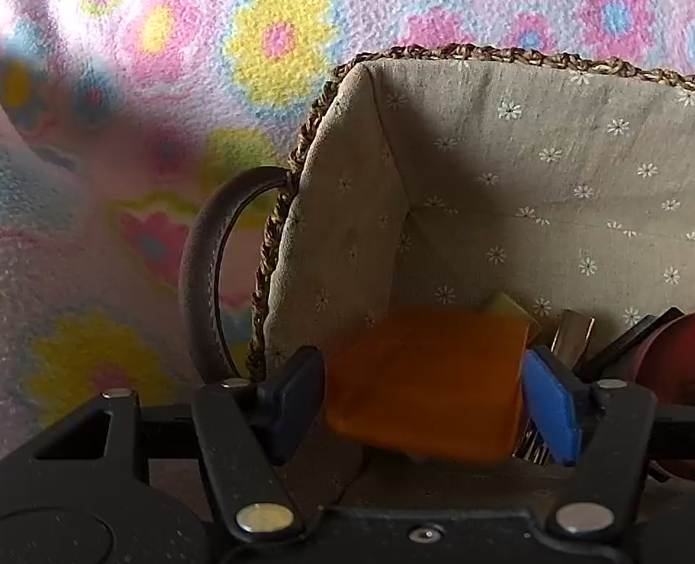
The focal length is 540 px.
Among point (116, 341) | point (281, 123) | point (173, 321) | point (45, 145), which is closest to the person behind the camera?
point (116, 341)

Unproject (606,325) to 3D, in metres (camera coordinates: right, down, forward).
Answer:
(0.121, 0.023, 0.234)

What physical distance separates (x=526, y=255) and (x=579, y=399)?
0.15 metres

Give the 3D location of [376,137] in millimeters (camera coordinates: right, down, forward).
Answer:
(11, -57, 208)

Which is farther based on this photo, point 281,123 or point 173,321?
point 281,123

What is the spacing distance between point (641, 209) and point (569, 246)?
40mm

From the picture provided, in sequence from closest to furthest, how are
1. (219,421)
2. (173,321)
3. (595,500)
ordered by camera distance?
(595,500), (219,421), (173,321)

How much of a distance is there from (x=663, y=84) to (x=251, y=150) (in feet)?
0.59

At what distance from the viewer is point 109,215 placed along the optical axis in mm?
207

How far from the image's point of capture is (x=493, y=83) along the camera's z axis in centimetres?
18.5

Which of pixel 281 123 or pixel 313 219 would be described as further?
pixel 281 123

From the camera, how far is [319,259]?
7.49 inches

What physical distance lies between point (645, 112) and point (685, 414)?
14.0 centimetres

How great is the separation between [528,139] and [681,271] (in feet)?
0.36

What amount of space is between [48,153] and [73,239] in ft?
0.40

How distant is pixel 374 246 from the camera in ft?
0.76

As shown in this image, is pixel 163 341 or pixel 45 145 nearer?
pixel 163 341

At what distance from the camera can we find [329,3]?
210 mm

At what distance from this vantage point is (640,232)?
240 millimetres

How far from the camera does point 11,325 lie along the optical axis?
130 millimetres

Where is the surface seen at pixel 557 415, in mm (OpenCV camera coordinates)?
(45, 30, 111)

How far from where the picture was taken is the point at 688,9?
0.18m

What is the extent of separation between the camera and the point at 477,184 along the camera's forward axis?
23.8 cm
